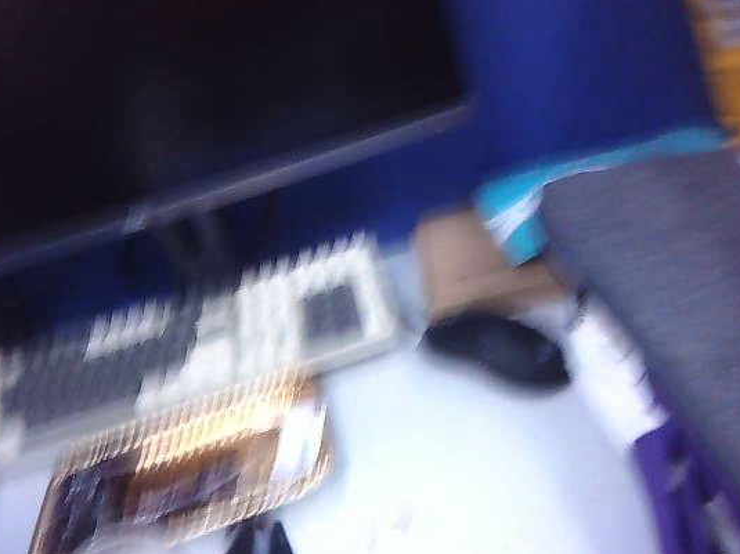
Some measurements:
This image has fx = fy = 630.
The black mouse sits 40 cm from the gripper's fingertips.
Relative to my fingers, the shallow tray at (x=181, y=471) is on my left.
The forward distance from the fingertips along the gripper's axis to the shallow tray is 28 cm.
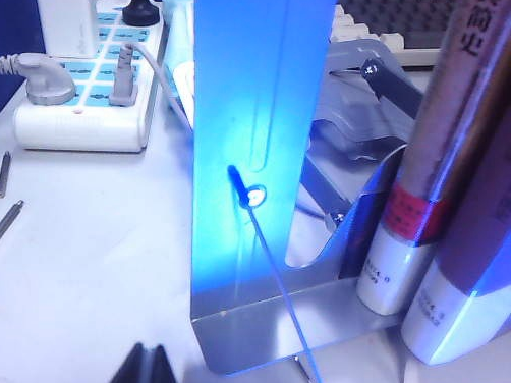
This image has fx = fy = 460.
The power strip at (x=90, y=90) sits 31 cm from the gripper's fingertips.
